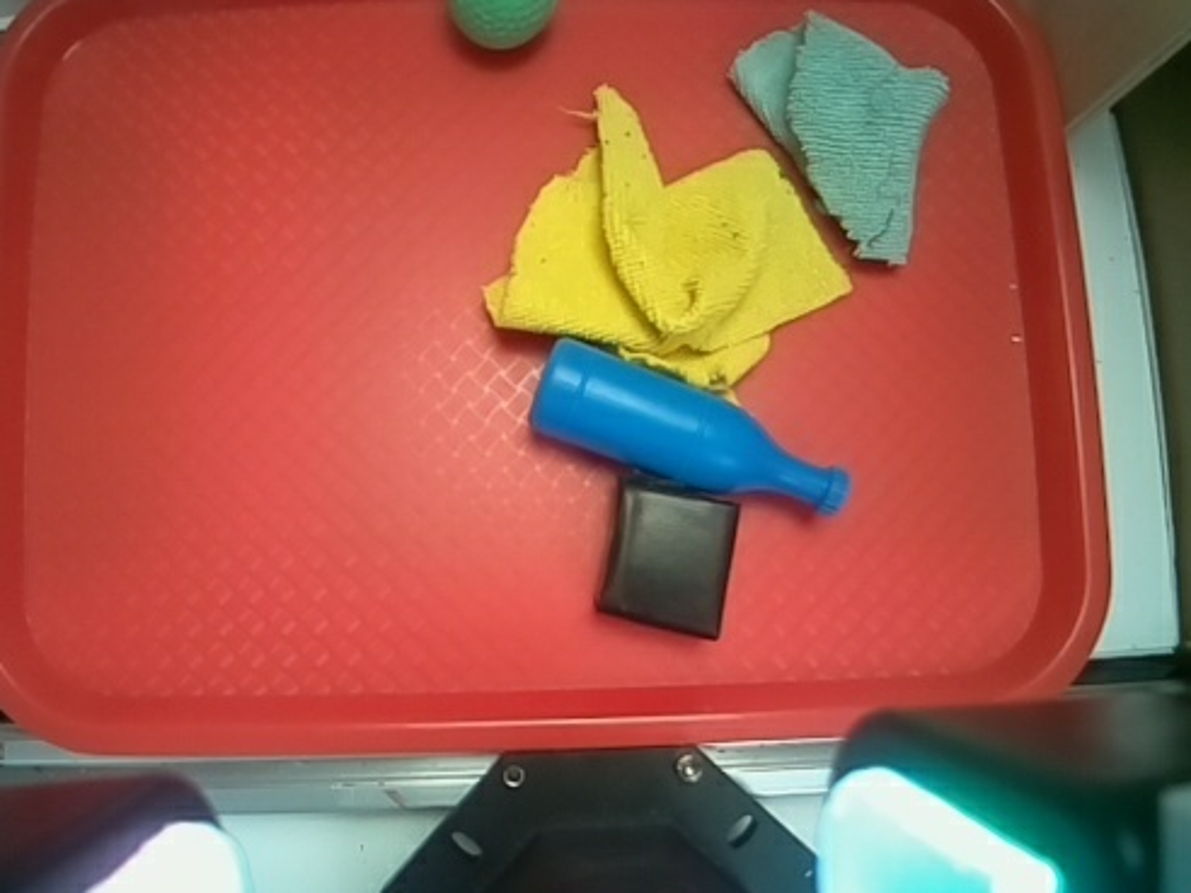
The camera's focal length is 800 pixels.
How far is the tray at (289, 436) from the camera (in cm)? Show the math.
True span ≈ 26.0 cm
Opposite edges: (533, 49), (533, 746)
Span in pixels = 746 - 49 = 697 px
Distance = focal length × true span / span in pixels = 800 × 26.0 / 697 = 29.8 cm
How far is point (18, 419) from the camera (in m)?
0.286
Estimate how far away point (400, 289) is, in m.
0.292
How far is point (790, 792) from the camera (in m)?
0.286
